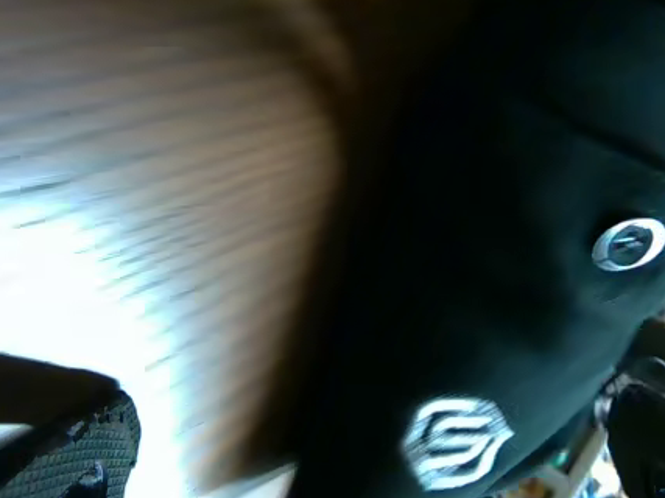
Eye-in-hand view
Relative to the jaws, the side-to-side position of the dark fabric at pixel (572, 125) is 0.042 m to the right.
To point straight at the dark fabric at pixel (572, 125), the robot's hand shifts in its camera picture up.
In the gripper's forward direction, the gap from the tips to the dark fabric at pixel (572, 125) measures 0.033 m.
